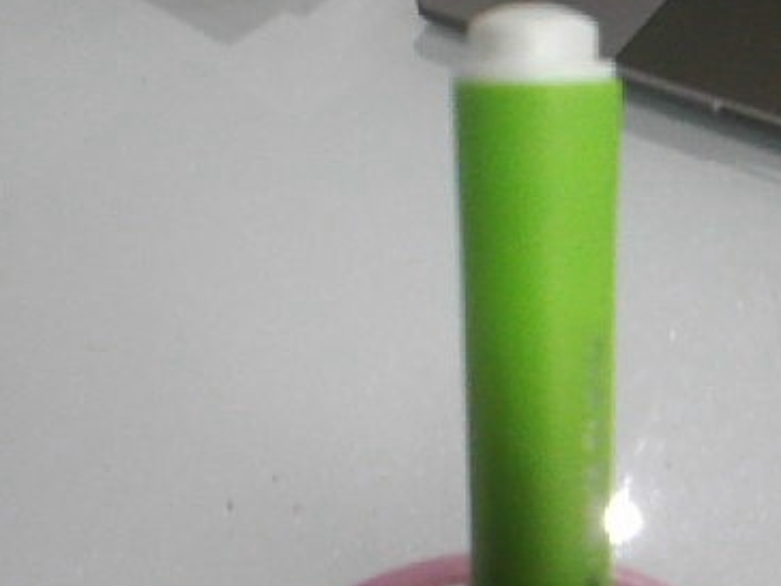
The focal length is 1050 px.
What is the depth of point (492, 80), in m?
0.082
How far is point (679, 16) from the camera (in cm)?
38.5
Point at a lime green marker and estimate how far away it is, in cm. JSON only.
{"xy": [537, 99], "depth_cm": 8.2}
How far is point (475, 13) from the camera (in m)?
0.388
